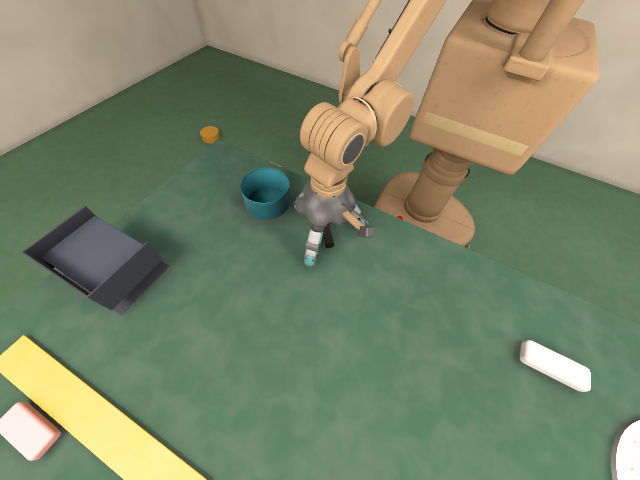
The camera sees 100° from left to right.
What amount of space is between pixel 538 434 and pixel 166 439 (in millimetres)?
543

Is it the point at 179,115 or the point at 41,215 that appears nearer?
the point at 41,215

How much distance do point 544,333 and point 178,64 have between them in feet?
9.943

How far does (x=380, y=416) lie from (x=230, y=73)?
2.718 m

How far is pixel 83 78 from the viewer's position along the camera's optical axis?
6.109 ft

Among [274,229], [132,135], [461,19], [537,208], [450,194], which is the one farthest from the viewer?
[132,135]

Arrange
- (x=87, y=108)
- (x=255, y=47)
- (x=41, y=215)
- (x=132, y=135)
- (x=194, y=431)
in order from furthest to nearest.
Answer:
(x=255, y=47)
(x=87, y=108)
(x=132, y=135)
(x=41, y=215)
(x=194, y=431)

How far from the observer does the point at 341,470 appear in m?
0.369

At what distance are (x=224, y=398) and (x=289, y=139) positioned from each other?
1.771 m

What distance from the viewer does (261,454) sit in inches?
14.70

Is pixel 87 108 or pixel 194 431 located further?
pixel 87 108

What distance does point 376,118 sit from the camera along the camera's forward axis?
38.2 centimetres

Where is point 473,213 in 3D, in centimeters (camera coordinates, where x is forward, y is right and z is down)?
(162.3, 92.5, -16.0)

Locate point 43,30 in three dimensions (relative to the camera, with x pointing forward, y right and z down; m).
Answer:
(1.597, -1.640, -1.242)

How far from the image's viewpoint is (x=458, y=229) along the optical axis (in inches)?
48.16

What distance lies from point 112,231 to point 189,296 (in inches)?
6.91

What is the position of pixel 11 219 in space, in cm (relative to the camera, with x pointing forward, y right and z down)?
(142.4, -163.2, -10.8)

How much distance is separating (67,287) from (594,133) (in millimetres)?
2580

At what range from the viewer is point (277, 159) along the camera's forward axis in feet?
5.851

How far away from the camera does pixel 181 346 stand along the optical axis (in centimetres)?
44.2

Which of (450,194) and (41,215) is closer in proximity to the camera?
(450,194)

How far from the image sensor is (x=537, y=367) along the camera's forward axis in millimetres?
440

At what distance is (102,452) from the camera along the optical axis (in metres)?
0.361
